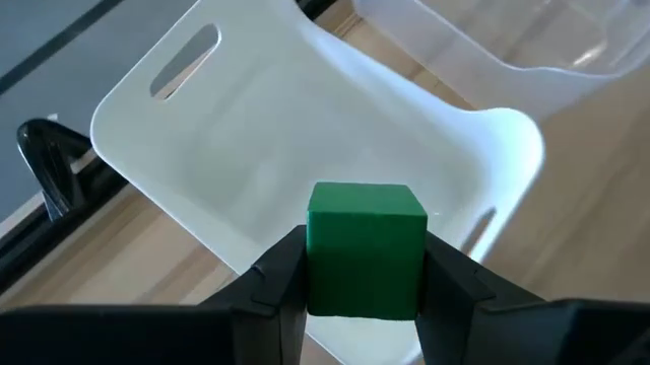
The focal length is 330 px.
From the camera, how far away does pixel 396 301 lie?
86mm

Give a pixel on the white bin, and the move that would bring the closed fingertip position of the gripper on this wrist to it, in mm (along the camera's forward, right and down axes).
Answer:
(254, 142), offset (135, -64, -51)

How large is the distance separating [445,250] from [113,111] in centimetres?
18.0

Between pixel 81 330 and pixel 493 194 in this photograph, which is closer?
pixel 81 330

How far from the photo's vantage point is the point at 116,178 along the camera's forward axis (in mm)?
238

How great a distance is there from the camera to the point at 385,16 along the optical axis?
0.812 feet

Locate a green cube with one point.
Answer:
(366, 248)

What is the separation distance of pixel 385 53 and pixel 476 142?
11.4 centimetres

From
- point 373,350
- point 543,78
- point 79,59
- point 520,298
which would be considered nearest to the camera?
point 520,298

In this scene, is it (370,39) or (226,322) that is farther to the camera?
(370,39)

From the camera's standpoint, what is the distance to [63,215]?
0.218 m

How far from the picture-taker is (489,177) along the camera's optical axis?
19.1 centimetres

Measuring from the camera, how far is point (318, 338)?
136 mm

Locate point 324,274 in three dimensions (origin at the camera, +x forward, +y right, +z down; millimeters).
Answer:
(86, -1, 23)

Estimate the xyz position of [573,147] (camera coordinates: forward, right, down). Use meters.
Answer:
(0.229, 0.173, -0.027)

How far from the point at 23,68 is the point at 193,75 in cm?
145.6

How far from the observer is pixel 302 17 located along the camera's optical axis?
0.204 m

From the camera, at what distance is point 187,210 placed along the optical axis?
0.617 feet

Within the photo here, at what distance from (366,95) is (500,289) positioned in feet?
0.615
